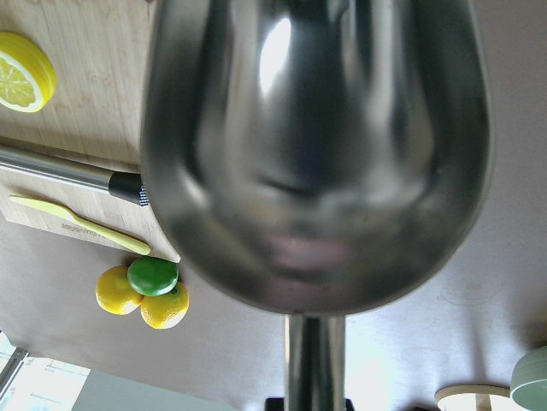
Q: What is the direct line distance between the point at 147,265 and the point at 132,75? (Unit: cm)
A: 26.9
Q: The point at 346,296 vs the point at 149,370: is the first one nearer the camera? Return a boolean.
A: True
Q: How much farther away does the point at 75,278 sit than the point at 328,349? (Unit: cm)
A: 55.6
